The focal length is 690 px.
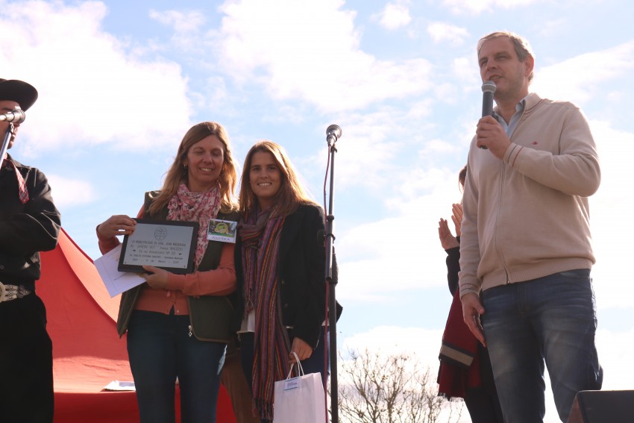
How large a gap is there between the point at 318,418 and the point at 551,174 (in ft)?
4.33

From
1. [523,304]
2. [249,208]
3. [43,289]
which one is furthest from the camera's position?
[43,289]

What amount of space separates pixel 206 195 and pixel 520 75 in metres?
1.69

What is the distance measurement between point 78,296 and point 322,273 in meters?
2.81

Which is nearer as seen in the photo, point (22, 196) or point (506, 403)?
point (506, 403)

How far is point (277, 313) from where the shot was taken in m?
3.28

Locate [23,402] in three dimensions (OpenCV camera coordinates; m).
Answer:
(-1.23, 0.80, 2.88)

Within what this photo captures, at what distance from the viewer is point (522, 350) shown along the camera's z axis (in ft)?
8.02

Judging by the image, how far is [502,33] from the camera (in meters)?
2.84

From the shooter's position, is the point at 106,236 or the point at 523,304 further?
the point at 106,236

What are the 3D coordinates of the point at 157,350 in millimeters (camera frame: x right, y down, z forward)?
(-726, 632, 3129)

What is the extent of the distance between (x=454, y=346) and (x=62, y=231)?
12.1ft

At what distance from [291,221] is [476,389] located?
123 centimetres

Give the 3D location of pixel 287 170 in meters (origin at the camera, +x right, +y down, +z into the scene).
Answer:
(-0.16, -0.22, 3.65)

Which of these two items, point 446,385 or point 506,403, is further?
point 446,385

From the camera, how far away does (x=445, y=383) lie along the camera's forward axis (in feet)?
11.0

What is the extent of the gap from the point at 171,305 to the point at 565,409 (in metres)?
1.82

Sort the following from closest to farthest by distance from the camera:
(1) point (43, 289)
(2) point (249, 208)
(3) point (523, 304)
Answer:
(3) point (523, 304) < (2) point (249, 208) < (1) point (43, 289)

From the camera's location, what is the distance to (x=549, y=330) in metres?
2.32

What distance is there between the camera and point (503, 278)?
8.25 feet

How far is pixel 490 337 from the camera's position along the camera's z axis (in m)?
2.54

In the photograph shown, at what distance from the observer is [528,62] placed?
2.82m

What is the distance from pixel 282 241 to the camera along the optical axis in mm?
3383
